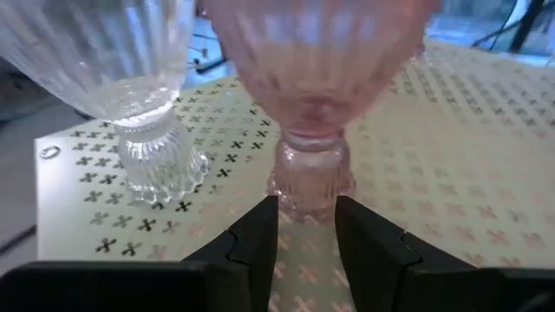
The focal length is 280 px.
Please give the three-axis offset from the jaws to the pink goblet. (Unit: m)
right: 0.002, up: 0.048, back: 0.023
